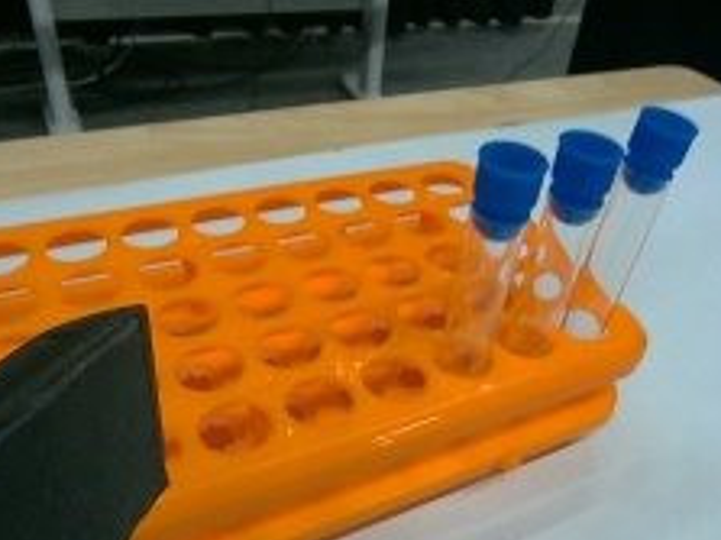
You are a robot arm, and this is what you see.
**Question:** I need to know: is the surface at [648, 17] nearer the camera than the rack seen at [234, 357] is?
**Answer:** nope

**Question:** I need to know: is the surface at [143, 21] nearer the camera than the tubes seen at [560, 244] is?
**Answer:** nope

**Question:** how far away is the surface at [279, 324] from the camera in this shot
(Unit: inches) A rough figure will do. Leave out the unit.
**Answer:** 8

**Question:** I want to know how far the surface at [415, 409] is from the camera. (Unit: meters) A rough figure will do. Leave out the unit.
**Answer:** 0.19

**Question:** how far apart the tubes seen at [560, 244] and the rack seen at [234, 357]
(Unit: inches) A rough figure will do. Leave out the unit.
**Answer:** 4

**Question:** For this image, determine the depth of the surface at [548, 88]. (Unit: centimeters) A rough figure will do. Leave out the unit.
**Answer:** 56

